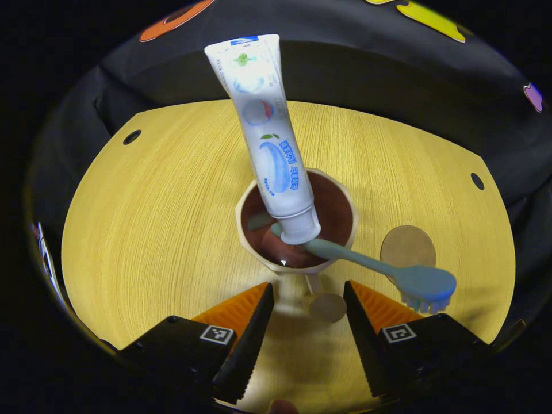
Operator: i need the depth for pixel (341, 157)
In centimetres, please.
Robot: 27.7 cm.
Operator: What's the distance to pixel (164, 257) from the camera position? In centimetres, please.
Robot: 21.1 cm.
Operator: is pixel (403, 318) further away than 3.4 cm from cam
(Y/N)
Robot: Y.
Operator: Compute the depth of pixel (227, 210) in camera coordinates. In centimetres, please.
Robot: 24.1 cm.
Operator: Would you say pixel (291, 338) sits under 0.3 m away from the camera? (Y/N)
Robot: Y.
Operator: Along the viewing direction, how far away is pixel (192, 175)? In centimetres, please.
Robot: 26.7 cm.
